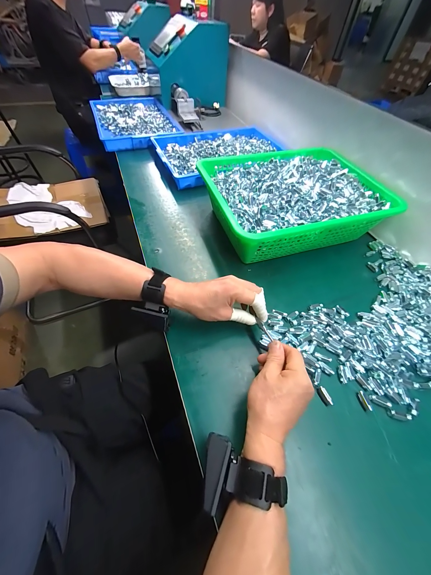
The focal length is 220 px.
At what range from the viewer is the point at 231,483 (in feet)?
0.817

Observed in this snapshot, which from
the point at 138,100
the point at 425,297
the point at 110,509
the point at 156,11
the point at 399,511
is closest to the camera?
the point at 399,511

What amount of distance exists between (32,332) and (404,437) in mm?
1458

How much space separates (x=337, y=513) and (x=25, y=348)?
132.0 cm

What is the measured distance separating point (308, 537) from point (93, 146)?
1.855 metres

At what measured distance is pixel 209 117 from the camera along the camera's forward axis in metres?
0.968

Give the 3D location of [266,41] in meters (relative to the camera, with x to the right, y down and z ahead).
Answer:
(0.388, -1.855, 1.689)

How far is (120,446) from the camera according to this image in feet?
1.449

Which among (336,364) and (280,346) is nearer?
(280,346)

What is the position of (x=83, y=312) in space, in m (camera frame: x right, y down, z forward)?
(-0.726, 0.140, 1.234)

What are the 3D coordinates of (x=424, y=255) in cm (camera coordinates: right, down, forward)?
(45.6, -6.9, 49.0)

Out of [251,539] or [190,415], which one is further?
[190,415]

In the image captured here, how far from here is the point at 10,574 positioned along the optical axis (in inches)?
8.18

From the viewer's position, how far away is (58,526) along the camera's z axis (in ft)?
1.097

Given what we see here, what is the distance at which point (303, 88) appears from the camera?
0.674 meters

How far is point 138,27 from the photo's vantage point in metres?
1.410

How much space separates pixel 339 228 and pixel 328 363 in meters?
0.273

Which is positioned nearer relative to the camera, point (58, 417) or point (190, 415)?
point (190, 415)

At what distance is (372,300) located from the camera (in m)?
0.451

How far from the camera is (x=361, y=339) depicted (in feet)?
1.300

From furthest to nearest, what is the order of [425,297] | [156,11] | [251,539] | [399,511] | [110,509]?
[156,11]
[425,297]
[110,509]
[399,511]
[251,539]

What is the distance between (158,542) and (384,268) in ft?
2.206

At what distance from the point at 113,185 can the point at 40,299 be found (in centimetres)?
93.7
